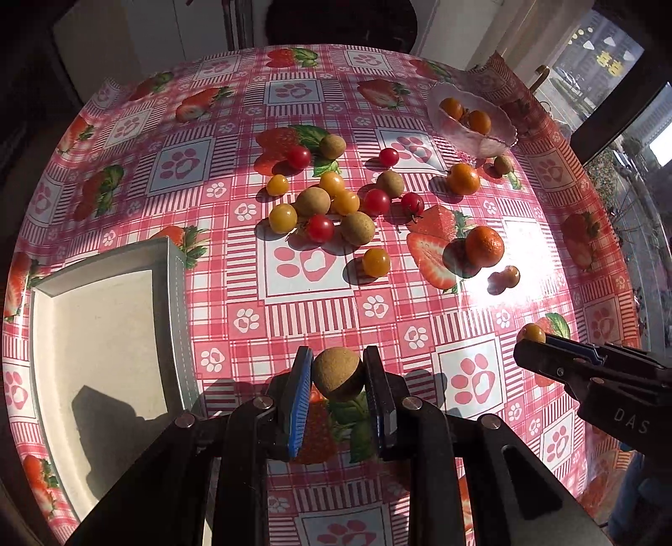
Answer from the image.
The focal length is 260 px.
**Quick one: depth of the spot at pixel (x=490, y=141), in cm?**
That's 21.6 cm.

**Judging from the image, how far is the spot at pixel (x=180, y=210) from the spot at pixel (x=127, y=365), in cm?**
I get 14.9 cm.

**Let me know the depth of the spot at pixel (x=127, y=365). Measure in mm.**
Somewhere near 157 mm.

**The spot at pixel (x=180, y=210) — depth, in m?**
Looks like 0.204 m.

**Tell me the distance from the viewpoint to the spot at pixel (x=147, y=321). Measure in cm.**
Approximately 17.1 cm.

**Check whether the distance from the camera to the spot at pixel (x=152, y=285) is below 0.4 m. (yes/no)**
yes

